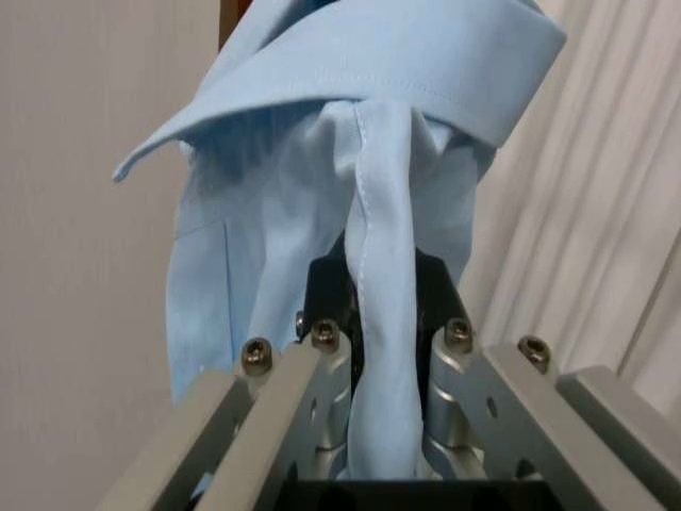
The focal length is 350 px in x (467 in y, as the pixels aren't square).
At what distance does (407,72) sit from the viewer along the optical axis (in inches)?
4.56

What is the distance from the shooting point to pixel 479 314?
54.5 centimetres

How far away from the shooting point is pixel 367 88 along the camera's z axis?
0.115m

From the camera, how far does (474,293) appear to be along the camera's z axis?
21.69 inches

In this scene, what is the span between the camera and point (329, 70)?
0.395 feet
